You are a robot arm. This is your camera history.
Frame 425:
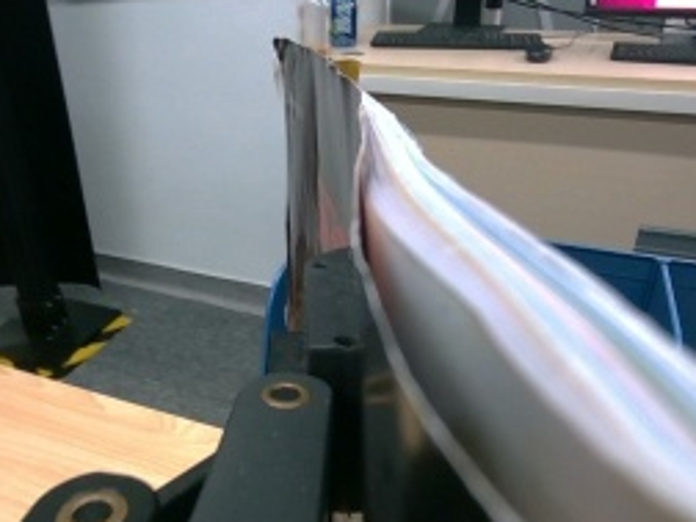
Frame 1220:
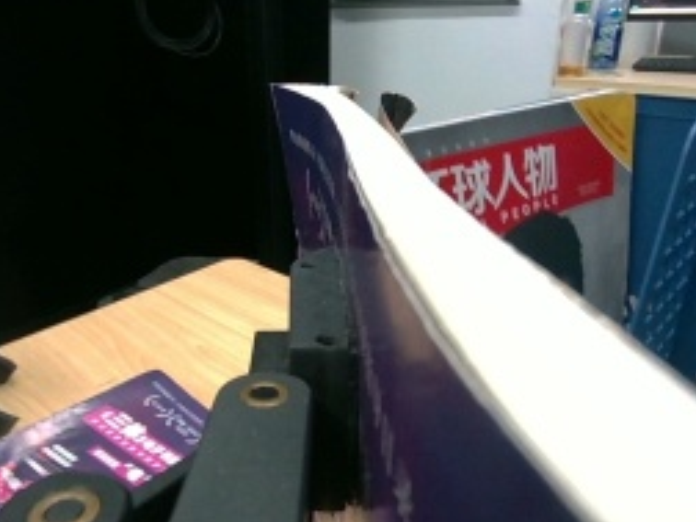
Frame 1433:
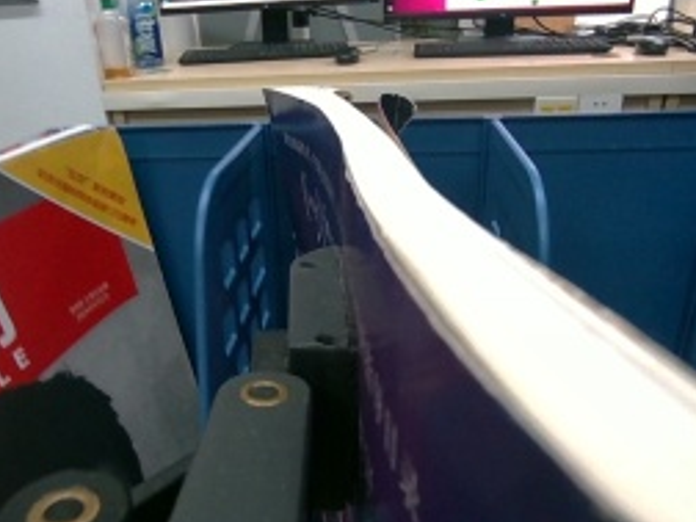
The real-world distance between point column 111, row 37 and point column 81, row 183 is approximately 4.1 feet.
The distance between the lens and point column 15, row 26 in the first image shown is 4.4 feet.
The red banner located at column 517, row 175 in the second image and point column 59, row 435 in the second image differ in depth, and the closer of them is the red banner located at column 517, row 175 in the second image.
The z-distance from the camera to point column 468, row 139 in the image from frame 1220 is 1.0 feet.
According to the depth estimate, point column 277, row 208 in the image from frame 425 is 5.4 feet from the camera.
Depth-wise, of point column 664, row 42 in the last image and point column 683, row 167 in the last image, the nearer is point column 683, row 167 in the last image.
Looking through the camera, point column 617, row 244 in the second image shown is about 1.3 feet away.
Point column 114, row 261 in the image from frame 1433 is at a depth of 0.7 feet.
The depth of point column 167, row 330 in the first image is 5.6 feet.
